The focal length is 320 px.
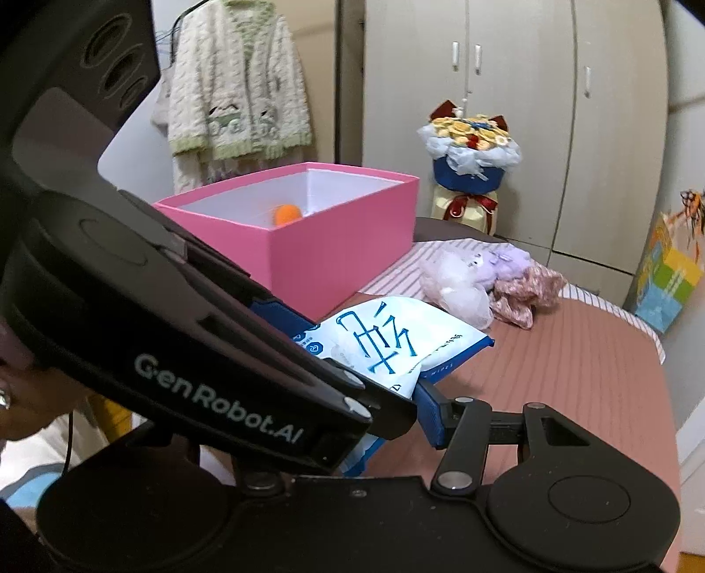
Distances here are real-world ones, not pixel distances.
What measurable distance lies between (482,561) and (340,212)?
28.6 cm

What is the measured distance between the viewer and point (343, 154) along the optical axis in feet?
4.160

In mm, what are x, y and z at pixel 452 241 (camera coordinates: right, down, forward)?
(152, -111, 501)

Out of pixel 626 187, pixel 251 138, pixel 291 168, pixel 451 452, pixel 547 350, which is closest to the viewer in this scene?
pixel 451 452

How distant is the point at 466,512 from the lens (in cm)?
4.7

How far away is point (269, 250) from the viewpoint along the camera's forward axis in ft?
0.758

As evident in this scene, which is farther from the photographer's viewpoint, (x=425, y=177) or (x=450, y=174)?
(x=425, y=177)

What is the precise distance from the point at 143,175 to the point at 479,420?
1716 millimetres

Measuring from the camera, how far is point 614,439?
0.636 ft

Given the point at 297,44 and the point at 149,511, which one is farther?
the point at 297,44

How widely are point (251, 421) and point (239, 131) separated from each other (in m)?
1.151

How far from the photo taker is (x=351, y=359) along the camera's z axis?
0.152 m

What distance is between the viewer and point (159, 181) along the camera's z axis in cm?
133.2

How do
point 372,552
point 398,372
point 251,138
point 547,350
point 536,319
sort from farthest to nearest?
point 251,138 > point 536,319 > point 547,350 > point 398,372 > point 372,552

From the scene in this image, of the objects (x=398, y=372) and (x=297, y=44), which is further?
(x=297, y=44)

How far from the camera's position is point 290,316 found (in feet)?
0.515

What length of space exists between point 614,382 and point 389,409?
0.286 m

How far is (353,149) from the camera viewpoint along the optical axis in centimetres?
127.2

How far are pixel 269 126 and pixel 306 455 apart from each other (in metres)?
1.255

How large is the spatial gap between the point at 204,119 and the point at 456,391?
3.431 ft

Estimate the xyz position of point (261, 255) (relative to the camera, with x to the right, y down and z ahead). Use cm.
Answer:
(-7.1, -4.2, 23.6)

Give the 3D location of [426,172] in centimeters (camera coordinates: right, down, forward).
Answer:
(23.4, -46.6, 101.7)

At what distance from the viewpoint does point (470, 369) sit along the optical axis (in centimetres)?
26.9
